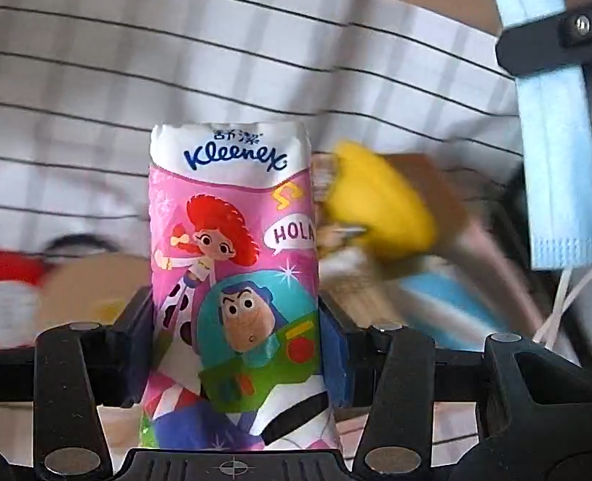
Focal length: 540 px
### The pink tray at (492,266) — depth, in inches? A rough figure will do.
Roughly 15 inches.

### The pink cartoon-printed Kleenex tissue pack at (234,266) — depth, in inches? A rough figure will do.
Roughly 5 inches.

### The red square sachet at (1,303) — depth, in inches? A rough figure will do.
Roughly 12 inches.

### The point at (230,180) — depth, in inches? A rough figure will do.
Roughly 5 inches.

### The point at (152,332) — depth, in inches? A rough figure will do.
Roughly 5 inches.

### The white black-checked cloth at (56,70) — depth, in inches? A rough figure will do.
Roughly 14 inches.

